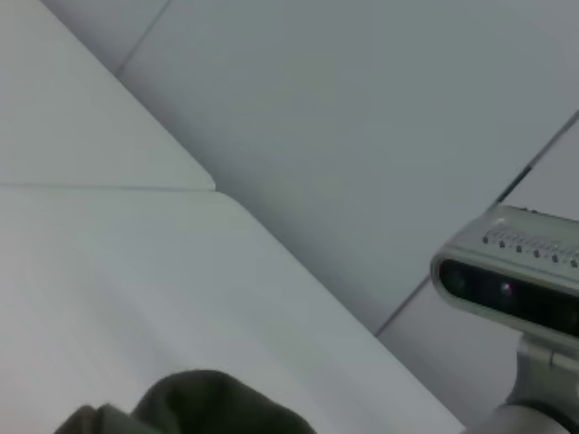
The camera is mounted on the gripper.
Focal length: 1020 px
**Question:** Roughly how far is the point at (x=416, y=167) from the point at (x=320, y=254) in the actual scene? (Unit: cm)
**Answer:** 12.6

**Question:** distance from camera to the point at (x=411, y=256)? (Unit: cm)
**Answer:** 96.8

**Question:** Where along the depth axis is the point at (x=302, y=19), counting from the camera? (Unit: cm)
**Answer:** 99.7

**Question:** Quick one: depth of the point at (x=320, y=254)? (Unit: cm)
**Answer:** 99.7

